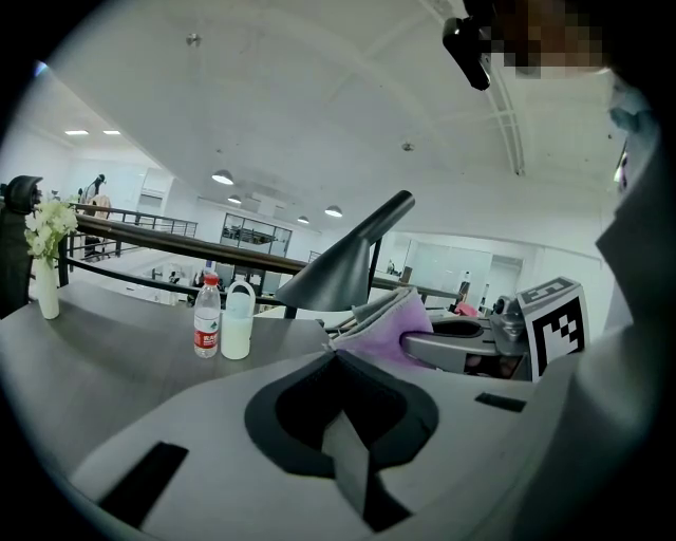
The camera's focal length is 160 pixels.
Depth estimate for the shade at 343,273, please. Approximately 23.0 centimeters.
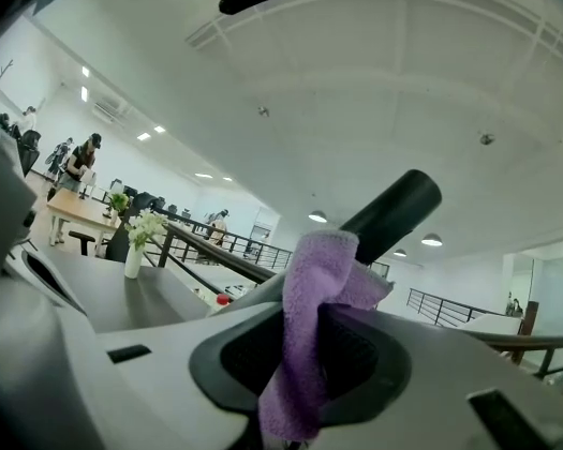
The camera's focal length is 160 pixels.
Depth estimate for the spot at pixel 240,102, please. Approximately 243.5 centimeters.
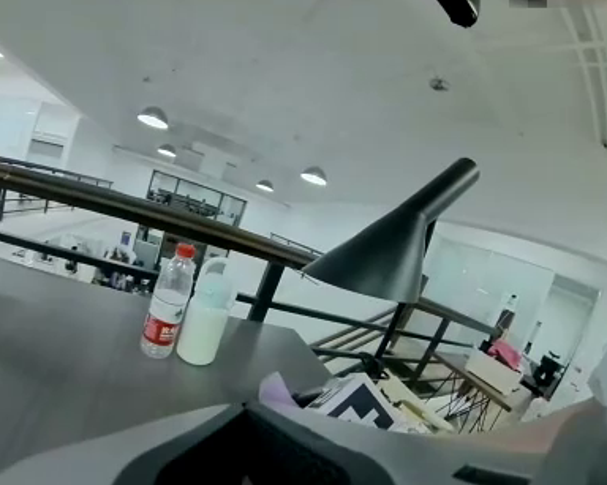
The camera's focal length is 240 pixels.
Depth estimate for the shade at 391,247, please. Approximately 28.1 centimeters.
